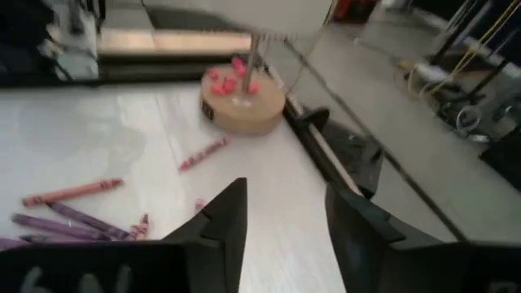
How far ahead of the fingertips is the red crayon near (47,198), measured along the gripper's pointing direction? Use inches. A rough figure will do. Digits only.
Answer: 6
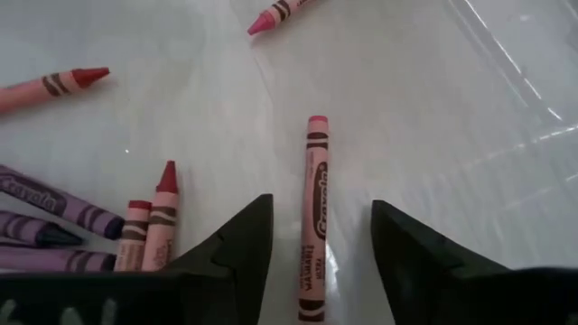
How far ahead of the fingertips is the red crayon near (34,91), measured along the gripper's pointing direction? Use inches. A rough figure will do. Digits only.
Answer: 1
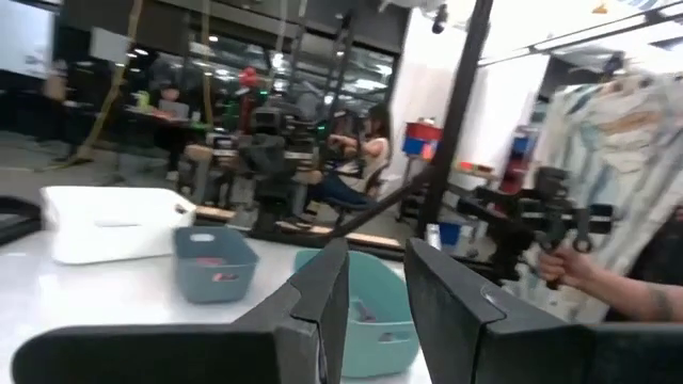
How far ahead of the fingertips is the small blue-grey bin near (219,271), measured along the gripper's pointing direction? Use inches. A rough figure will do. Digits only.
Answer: 12
